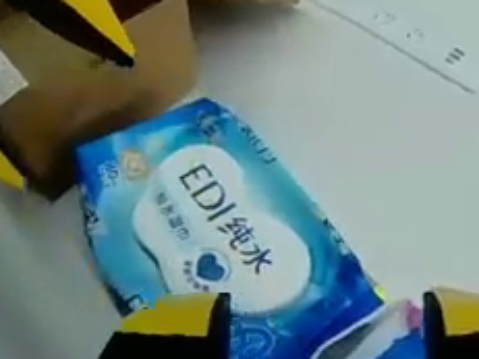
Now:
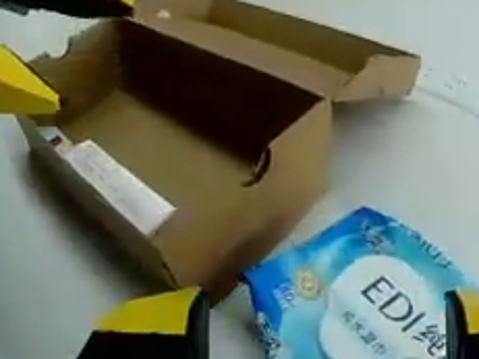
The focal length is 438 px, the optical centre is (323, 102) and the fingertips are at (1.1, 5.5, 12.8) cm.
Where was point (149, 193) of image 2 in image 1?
[13, 71]
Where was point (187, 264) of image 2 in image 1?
[27, 133]
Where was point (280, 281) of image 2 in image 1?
[107, 158]
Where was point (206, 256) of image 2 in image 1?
[49, 128]
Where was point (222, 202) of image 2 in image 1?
[73, 80]
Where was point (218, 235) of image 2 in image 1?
[64, 110]
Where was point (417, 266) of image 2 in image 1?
[240, 159]
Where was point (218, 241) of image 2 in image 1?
[63, 116]
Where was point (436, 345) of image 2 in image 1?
[240, 239]
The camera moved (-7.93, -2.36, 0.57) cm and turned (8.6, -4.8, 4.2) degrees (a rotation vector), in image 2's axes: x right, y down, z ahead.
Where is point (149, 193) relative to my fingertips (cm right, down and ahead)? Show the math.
Match in image 1: (13, 71)
Lens distortion: too large to triangulate
Depth: about 26.1 cm
Right of the camera: about -11.2 cm
Down from the camera: about 5.8 cm
From the fingertips = (right, down, depth) - fingertips = (-11.2, 5.8, 26.1) - (1.1, 5.5, 12.8) = (-12.3, 0.3, 13.3) cm
If I closed now, would that point be between the fingertips? no
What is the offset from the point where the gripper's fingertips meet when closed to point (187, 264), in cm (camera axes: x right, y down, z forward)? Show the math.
Match in image 1: (27, 133)
Lens distortion: too large to triangulate
Depth: about 22.4 cm
Right of the camera: about -7.6 cm
Down from the camera: about 9.0 cm
From the fingertips = (right, down, depth) - fingertips = (-7.6, 9.0, 22.4) - (1.1, 5.5, 12.8) = (-8.7, 3.5, 9.6) cm
If I closed now, would that point be between the fingertips? no
